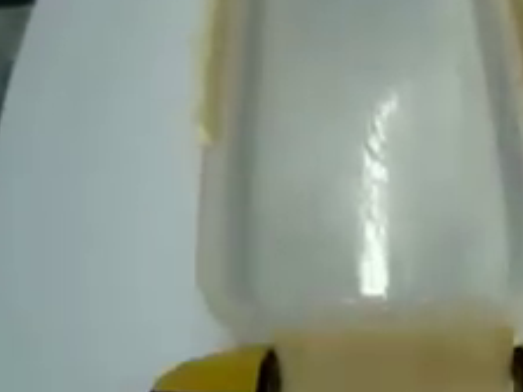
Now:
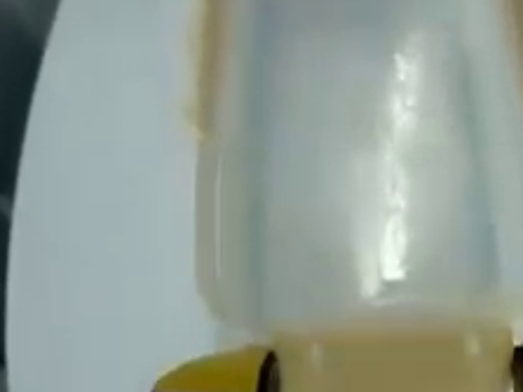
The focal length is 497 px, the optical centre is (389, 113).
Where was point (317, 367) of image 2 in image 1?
moved
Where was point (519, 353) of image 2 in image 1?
on the gripper
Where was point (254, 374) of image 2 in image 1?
on the gripper
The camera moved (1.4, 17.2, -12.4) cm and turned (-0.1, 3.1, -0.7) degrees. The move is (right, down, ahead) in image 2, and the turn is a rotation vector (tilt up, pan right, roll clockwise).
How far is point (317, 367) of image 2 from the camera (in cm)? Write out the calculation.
Match in image 1: it moved, so can't triangulate
Depth by eye ~ 11.3 cm
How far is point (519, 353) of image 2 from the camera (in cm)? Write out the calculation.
Match in image 1: it moves with the camera, so can't triangulate
Depth by eye ~ 10.9 cm
